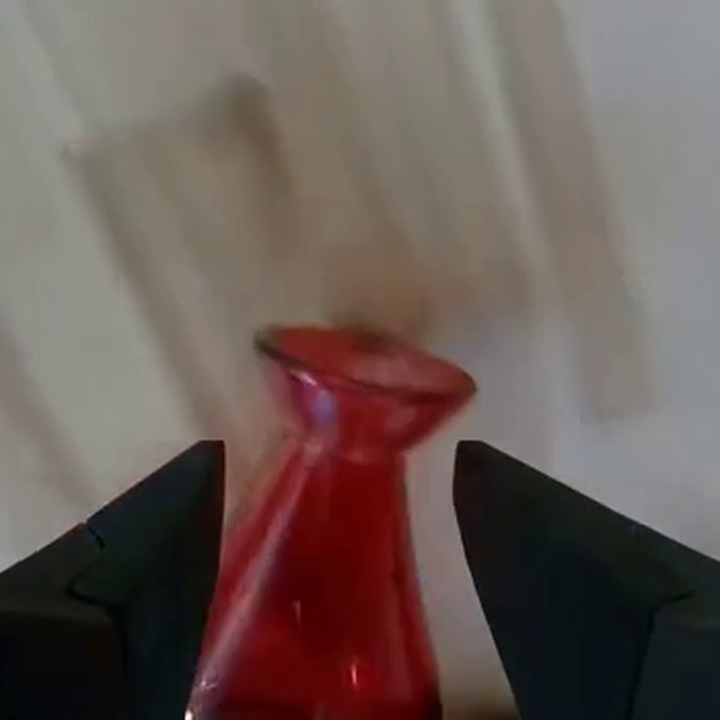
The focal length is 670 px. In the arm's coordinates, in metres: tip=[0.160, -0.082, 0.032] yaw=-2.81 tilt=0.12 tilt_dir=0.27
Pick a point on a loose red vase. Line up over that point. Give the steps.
Loose red vase: pixel (328, 566)
Spot straight below the gripper: (351, 453)
Gap right in the image ≈ -0.004 m
Gap up in the image ≈ -0.020 m
Image right, in the arm's axes = (cos(yaw), sin(yaw)) = (cos(-2.81), sin(-2.81)) = (-0.946, -0.326)
Image up, in the arm's axes = (-sin(yaw), cos(yaw)) = (0.326, -0.946)
Move = gap right × image right + gap up × image up = -0.004 × (-0.946, -0.326) + (-0.020) × (0.326, -0.946) = (-0.003, 0.020) m
Target = tip + move = (0.160, -0.082) + (-0.003, 0.020) = (0.157, -0.062) m
Length of the move = √((-0.003)² + 0.020²) = 0.02022 m
Lined up before moving (within 0.02 m)? 0.02022 ≥ 0.02, so no
